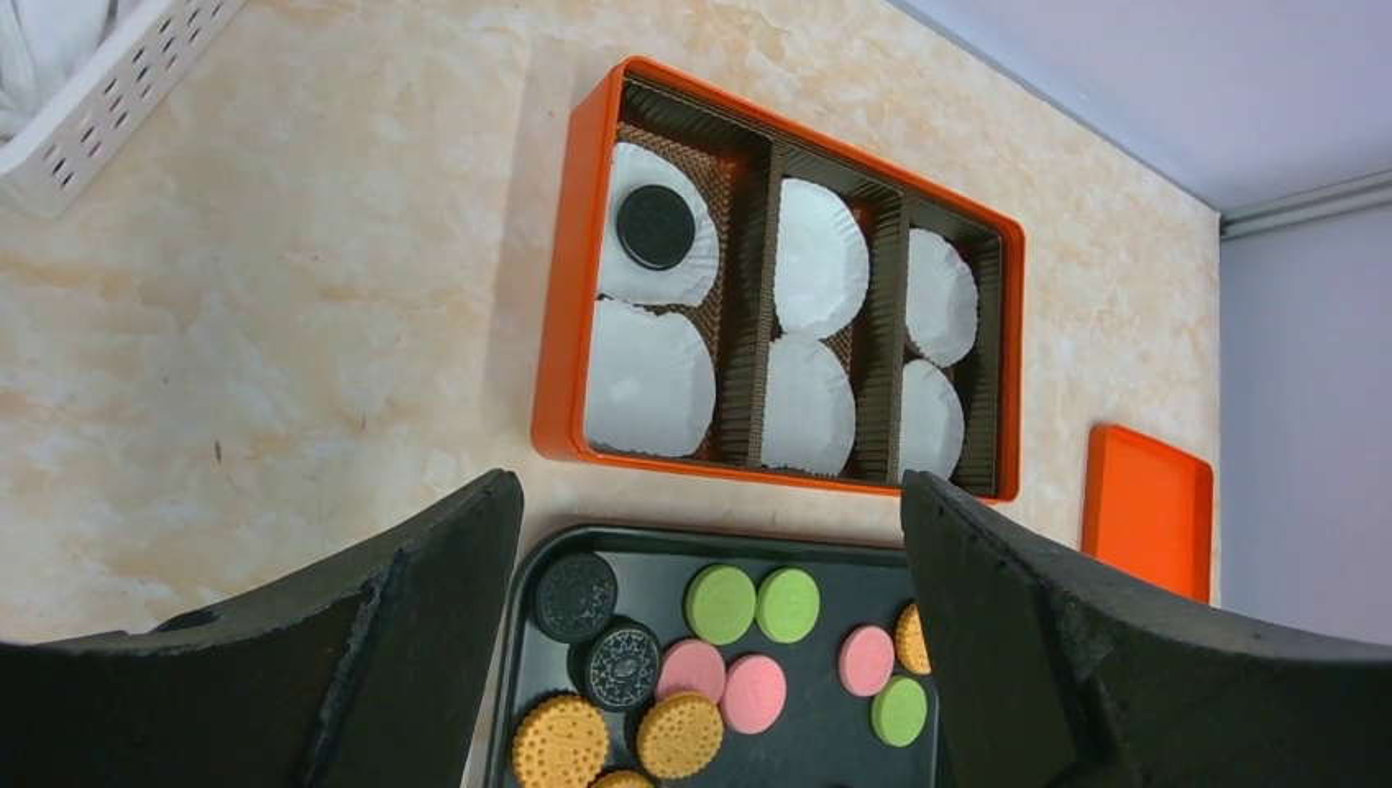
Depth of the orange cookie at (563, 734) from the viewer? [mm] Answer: 350 mm.
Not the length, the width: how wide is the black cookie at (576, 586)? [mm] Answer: 42 mm.
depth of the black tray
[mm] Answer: 447 mm.
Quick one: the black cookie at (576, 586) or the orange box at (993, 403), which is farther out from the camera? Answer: The orange box.
